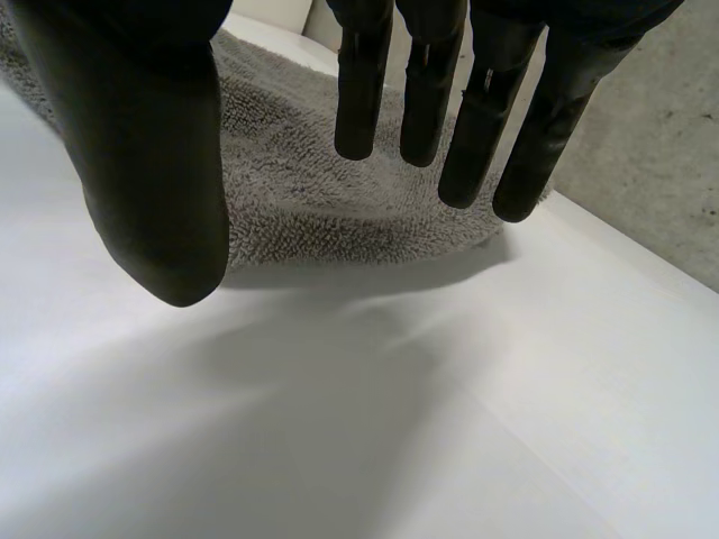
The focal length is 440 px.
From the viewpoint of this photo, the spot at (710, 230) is 0.548 meters away.
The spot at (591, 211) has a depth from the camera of 0.628 meters.
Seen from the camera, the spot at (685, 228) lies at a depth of 0.564 meters.
